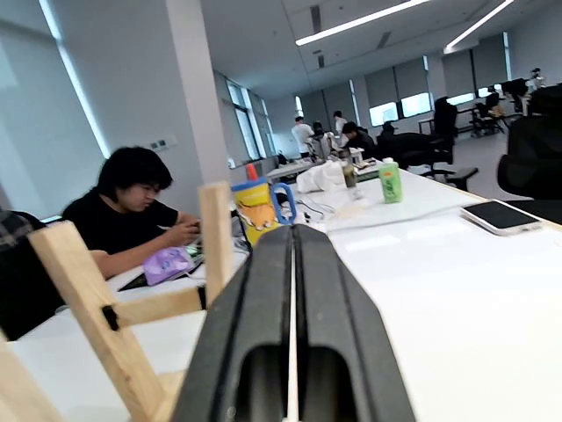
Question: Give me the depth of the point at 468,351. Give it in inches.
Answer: Depth: 10.9 in.

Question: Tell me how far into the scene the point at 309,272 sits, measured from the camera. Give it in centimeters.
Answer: Looks like 6.8 cm.

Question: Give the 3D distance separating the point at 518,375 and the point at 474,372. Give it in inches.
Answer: The distance is about 1.4 in.

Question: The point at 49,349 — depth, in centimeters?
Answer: I'd estimate 52.8 cm.

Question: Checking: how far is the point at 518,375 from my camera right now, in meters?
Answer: 0.237 m from the camera.

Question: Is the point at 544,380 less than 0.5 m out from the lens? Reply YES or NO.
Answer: YES.

